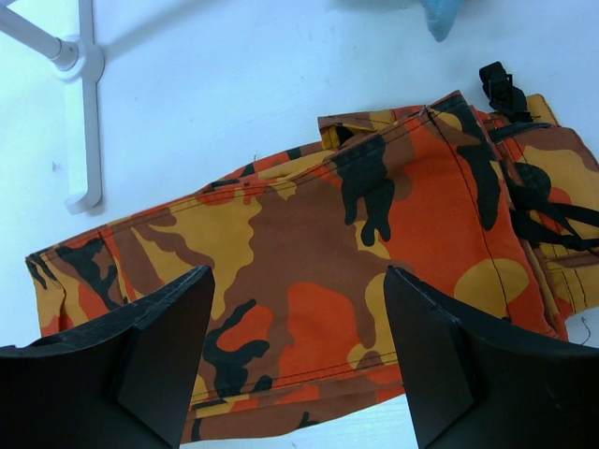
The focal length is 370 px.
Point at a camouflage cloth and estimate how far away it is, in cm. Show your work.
Pixel: (298, 233)
Edge pixels: (285, 151), (373, 404)
Size in the image = sqrt((373 - 285)^2 + (404 - 151)^2) = 268 px
Actual size: about 23.0 cm
Distance = focal length * actual size / size in the image = 370 * 23.0 / 268 = 31.8 cm
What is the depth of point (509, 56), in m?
0.297
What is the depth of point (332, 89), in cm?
34.5
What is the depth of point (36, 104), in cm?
47.8
